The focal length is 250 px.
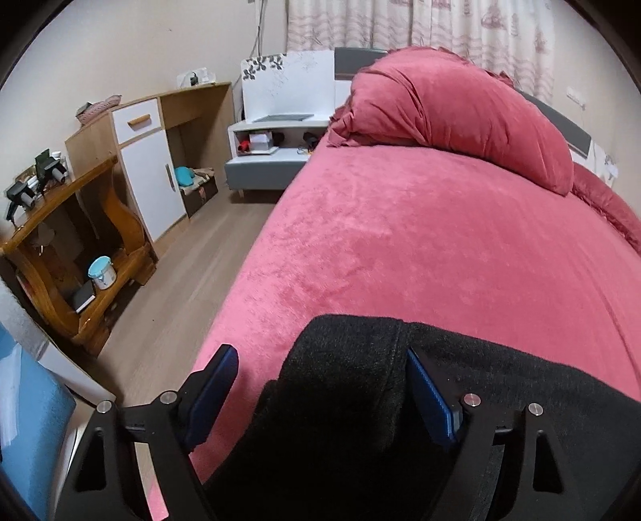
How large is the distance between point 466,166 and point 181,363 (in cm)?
98.2

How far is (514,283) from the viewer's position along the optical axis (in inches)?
7.99

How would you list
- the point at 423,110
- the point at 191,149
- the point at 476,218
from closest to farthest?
the point at 476,218
the point at 423,110
the point at 191,149

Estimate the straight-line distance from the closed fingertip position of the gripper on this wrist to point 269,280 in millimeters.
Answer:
109

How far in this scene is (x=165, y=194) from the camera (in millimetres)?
996

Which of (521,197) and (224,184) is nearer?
(521,197)

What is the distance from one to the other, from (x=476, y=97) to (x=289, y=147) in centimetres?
109.2

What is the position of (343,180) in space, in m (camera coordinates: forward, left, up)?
(0.388, -0.042, 0.160)

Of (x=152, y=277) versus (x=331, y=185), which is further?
(x=152, y=277)

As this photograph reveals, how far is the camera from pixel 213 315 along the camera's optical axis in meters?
0.807

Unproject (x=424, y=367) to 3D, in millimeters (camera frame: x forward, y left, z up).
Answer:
(91, -44, -37)

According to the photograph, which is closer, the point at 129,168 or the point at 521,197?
the point at 521,197

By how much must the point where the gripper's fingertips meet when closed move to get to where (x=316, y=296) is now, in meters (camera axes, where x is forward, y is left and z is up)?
(0.076, 0.001, 0.018)

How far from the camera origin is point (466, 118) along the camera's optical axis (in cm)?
47.5

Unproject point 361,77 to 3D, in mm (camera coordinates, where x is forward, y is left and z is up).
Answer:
(548, -128, 595)

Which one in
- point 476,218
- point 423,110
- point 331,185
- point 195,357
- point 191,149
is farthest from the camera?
point 191,149

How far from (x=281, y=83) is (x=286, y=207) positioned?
1.325 meters

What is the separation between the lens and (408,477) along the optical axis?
0.090m

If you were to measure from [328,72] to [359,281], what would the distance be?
4.651 feet

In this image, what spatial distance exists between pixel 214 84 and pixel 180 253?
1.105m

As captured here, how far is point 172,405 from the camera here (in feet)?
0.203

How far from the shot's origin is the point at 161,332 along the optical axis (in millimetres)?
742

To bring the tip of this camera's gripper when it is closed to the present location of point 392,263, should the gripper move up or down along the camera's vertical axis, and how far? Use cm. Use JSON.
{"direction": "up", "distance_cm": 4.8}

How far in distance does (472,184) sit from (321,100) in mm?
1181

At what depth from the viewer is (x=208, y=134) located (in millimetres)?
1459

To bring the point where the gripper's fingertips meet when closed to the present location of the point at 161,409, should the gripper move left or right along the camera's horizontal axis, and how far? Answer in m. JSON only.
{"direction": "left", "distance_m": 0.050}

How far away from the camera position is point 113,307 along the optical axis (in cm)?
79.8
